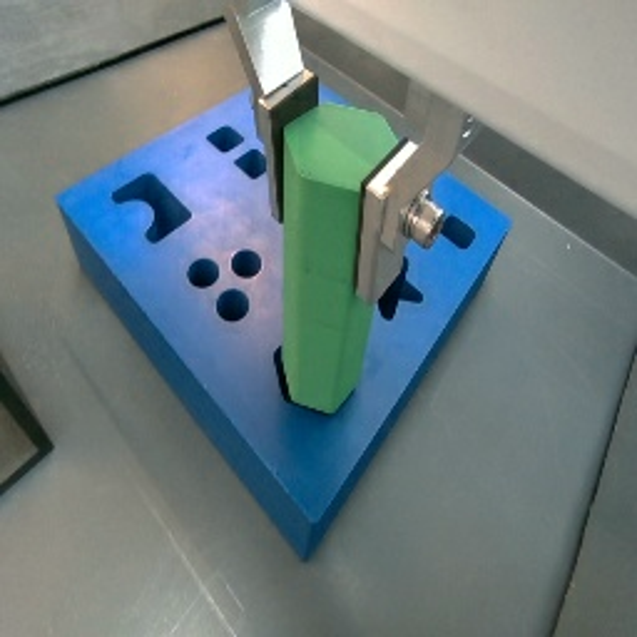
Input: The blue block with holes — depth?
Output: 24.7 cm
